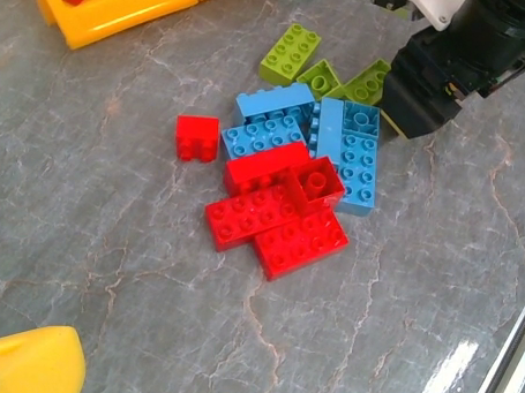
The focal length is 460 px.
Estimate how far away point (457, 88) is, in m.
0.330
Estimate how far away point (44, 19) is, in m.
0.401
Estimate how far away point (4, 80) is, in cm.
36.4
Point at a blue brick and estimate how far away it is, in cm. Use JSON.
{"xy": [261, 136], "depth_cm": 36.6}
